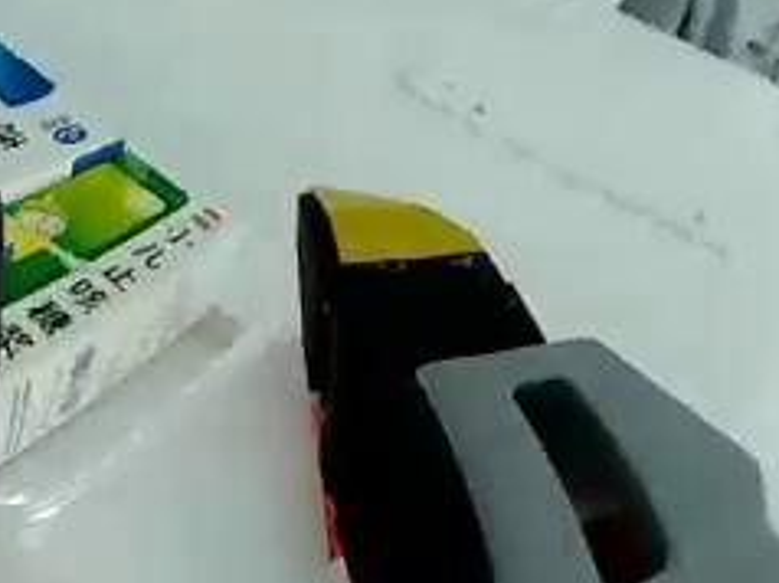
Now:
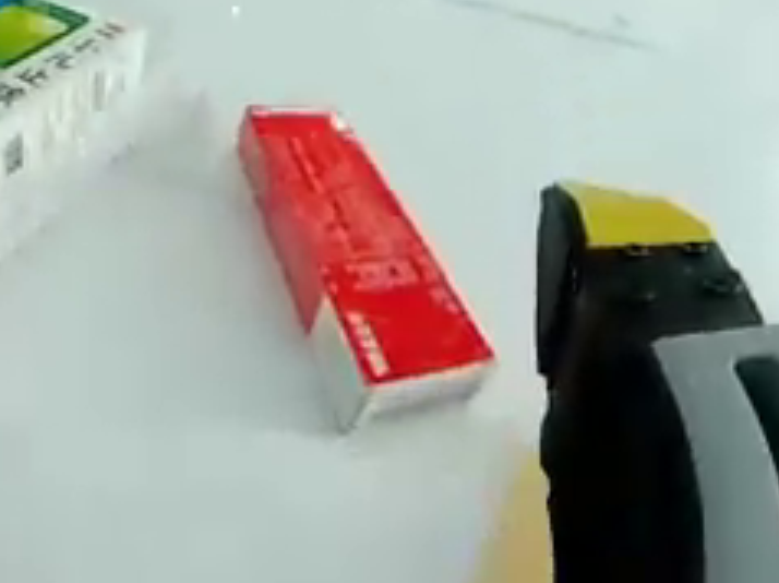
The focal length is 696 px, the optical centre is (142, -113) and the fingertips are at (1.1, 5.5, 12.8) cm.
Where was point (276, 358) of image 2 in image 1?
[293, 581]
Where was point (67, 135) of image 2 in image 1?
[142, 358]
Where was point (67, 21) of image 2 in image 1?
[164, 198]
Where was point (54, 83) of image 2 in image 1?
[139, 288]
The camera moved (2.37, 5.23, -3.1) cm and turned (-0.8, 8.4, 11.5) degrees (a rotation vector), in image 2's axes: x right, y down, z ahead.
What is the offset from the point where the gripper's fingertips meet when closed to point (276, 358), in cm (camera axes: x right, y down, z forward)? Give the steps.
In image 1: (293, 581)
Lens distortion: too large to triangulate
Estimated depth: about 16.6 cm
Right of the camera: about 3.9 cm
Down from the camera: about 13.7 cm
Offset = (right, down, depth) - fingertips = (3.9, 13.7, 16.6) - (1.1, 5.5, 12.8) = (2.8, 8.2, 3.8) cm
Between the fingers? no
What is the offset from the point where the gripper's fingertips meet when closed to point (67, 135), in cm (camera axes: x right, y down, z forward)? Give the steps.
In image 1: (142, 358)
Lens distortion: too large to triangulate
Estimated depth: about 21.4 cm
Right of the camera: about -2.4 cm
Down from the camera: about 8.0 cm
Offset = (right, down, depth) - fingertips = (-2.4, 8.0, 21.4) - (1.1, 5.5, 12.8) = (-3.5, 2.5, 8.6) cm
Between the fingers? no
